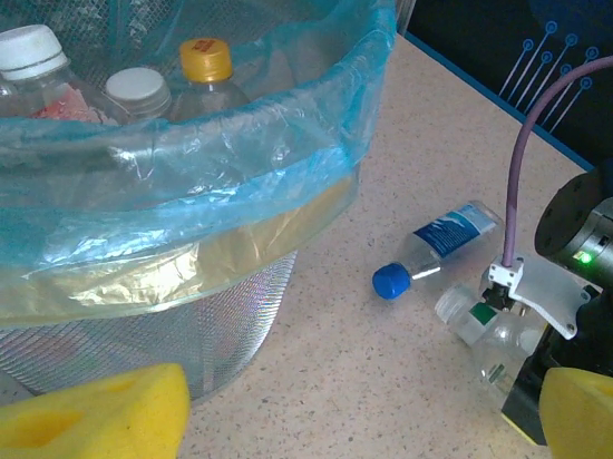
how far is the white cap at (x=30, y=50) off the gripper centerline, left or right? No need to be exact. From here, 165 mm to the left.
What advance is still needed to bring the fingertips level with the white cap at (x=30, y=50)? No need to be exact. About 158 mm.
Distance from the end of the fingers to the blue-capped bottle at (x=449, y=251), please. No need to be exact. Around 334 mm, I'd say.
